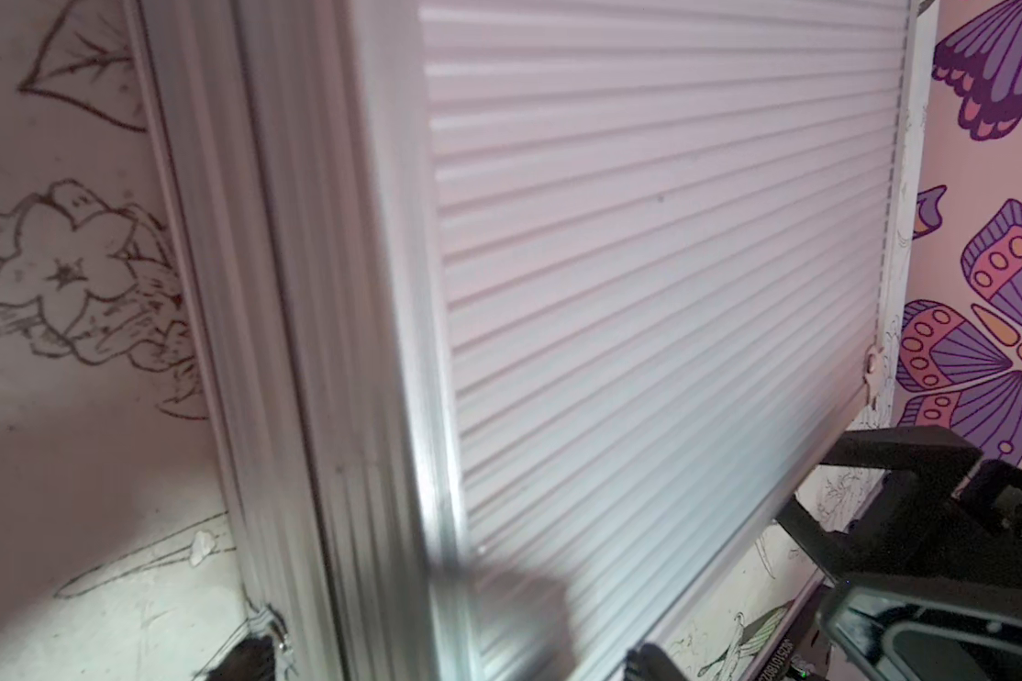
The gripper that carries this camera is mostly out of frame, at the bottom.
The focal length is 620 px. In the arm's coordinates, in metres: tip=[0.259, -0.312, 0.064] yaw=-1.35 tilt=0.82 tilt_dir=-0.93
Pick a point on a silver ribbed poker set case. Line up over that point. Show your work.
Silver ribbed poker set case: at (516, 30)
Spot straight below the gripper: (456, 677)
Error right in the image ≈ -0.006 m (measured in the arm's xy plane; from this camera angle, the point appears right of the landing spot)
Error up in the image ≈ 0.083 m
Image right, in the arm's axes = (cos(yaw), sin(yaw)) = (cos(-1.35), sin(-1.35)) = (0.219, -0.976)
Image up, in the arm's axes = (-sin(yaw), cos(yaw)) = (0.976, 0.219)
Move = error right × image right + error up × image up = -0.006 × (0.219, -0.976) + 0.083 × (0.976, 0.219) = (0.080, 0.024) m
Goal = tip + move = (0.259, -0.312) + (0.080, 0.024) = (0.339, -0.288) m
Length of the move = √(0.080² + 0.024²) = 0.084 m
Lined up to begin with (within 0.02 m)? 0.084 ≥ 0.02, so no
